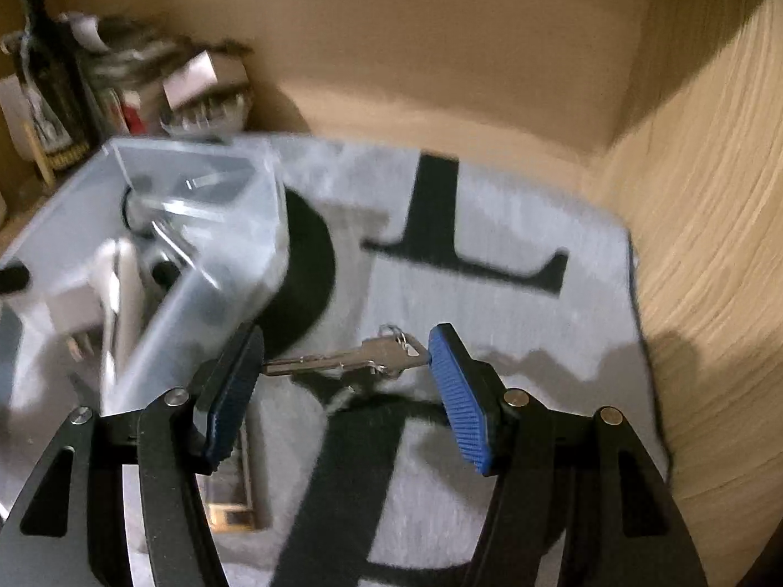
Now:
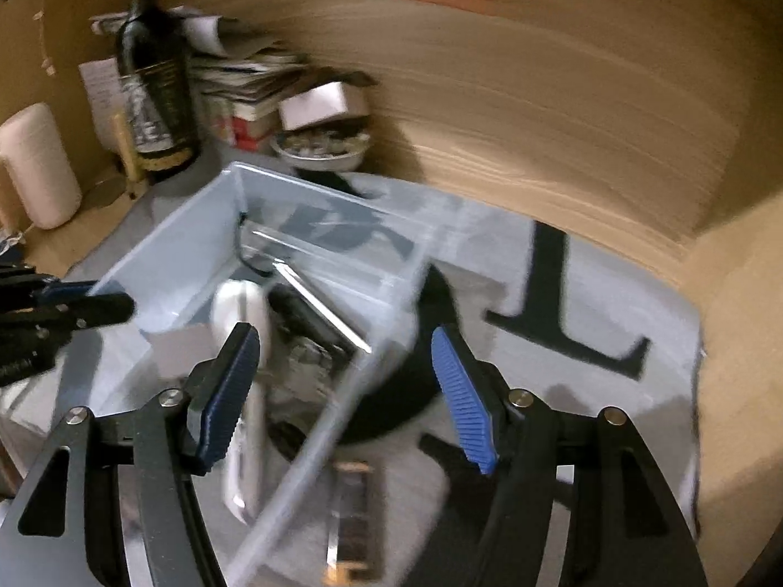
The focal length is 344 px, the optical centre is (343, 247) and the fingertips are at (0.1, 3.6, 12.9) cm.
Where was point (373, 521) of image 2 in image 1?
[248, 458]
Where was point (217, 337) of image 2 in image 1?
[99, 293]
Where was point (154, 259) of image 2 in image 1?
[47, 234]
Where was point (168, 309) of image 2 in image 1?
[68, 280]
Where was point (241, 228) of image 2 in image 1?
[128, 201]
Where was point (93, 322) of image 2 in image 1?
out of view
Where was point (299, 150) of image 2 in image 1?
[181, 123]
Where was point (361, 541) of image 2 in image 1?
[236, 480]
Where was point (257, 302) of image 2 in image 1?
[129, 259]
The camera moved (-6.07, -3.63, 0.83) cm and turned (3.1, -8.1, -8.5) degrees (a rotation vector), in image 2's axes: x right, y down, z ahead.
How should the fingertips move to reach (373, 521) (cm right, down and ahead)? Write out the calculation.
Match in image 1: (248, 458)
Lens distortion: too large to triangulate
Depth by eye ≈ 14.4 cm
Right of the camera ≈ 1.7 cm
Down from the camera ≈ 15.1 cm
Offset = (right, down, depth) − fingertips = (1.7, 15.1, 14.4) − (0.1, 3.6, 12.9) = (1.6, 11.5, 1.5) cm
Would the fingertips close on that exact spot? no
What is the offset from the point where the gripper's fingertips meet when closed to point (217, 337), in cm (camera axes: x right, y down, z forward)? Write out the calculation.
Match in image 1: (99, 293)
Lens distortion: too large to triangulate
Depth by eye ≈ 19.2 cm
Right of the camera ≈ -7.6 cm
Down from the camera ≈ 5.4 cm
Offset = (right, down, depth) − fingertips = (-7.6, 5.4, 19.2) − (0.1, 3.6, 12.9) = (-7.7, 1.8, 6.3) cm
Would the fingertips close on that exact spot? no
